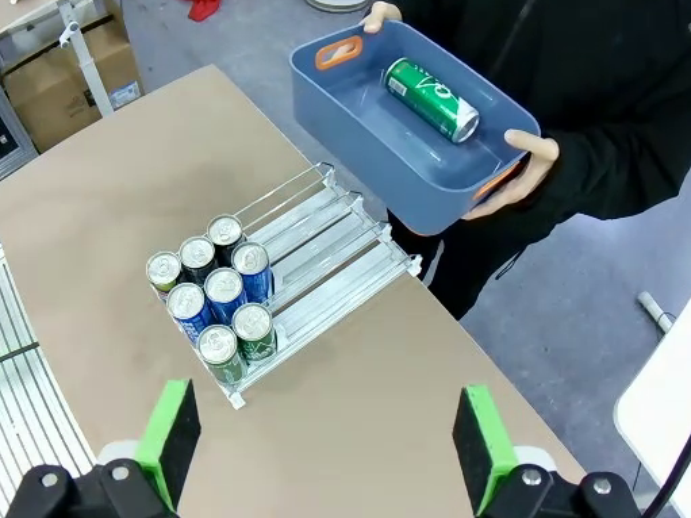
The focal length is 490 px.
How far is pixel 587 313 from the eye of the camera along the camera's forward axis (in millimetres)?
1842

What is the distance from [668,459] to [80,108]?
7.662 ft

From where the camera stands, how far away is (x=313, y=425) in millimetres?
690

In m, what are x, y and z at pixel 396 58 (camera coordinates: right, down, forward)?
(0.079, -0.298, 0.683)

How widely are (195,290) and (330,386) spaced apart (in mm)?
252

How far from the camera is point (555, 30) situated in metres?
0.555

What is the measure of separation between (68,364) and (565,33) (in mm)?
893

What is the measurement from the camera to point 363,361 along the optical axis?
741 mm

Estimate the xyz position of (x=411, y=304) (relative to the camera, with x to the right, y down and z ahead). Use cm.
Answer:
(10.9, 7.5, 79.1)

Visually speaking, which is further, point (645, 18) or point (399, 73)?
point (399, 73)

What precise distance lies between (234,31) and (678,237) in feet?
8.343

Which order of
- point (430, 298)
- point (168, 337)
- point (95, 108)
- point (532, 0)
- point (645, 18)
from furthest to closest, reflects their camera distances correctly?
point (95, 108), point (430, 298), point (168, 337), point (532, 0), point (645, 18)

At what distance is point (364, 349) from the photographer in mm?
750

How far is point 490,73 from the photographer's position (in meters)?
0.659

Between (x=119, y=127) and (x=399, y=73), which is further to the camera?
(x=119, y=127)

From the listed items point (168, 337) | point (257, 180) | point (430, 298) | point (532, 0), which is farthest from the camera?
point (257, 180)

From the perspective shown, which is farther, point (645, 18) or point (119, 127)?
point (119, 127)

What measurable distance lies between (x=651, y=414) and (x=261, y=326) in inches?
27.64

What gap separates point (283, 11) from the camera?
2.490 m

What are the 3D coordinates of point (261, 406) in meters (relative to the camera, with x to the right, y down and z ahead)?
(-0.124, 0.220, 0.697)

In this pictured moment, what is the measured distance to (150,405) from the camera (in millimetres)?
683

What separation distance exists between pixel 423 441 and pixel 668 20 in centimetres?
67.6

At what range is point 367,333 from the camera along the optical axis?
76.2 cm
